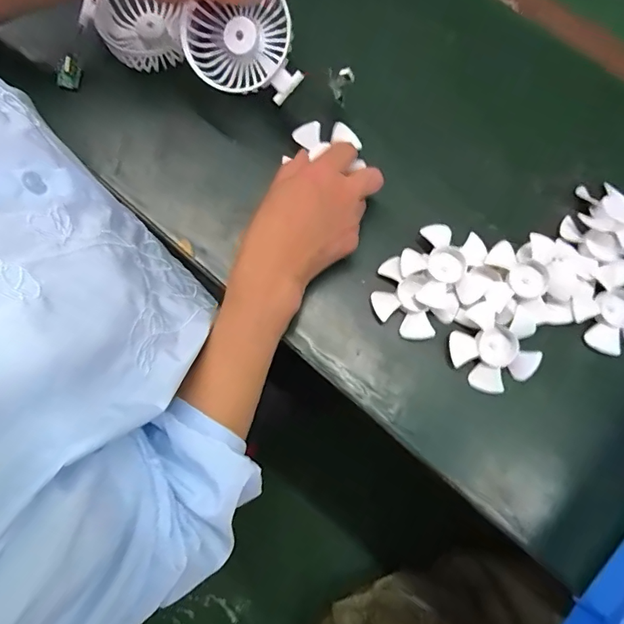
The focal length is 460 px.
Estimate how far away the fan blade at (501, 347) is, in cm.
37.9
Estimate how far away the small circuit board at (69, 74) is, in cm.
43.0
